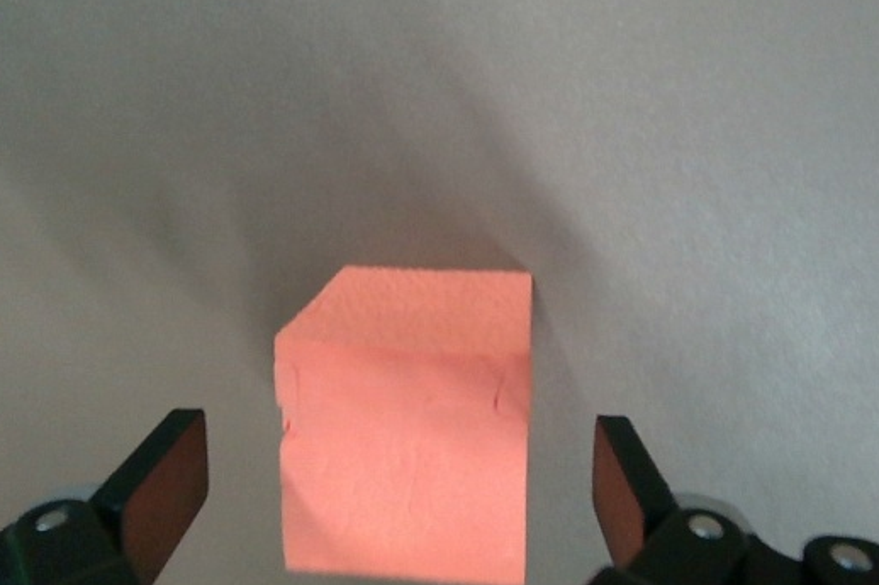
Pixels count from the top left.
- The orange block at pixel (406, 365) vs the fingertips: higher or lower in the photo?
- The orange block at pixel (406, 365) is higher in the photo.
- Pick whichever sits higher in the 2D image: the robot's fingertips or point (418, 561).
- In the 2D image, the robot's fingertips appear higher than point (418, 561).
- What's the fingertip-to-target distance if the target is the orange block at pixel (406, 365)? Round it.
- Estimated at 0.03 m.
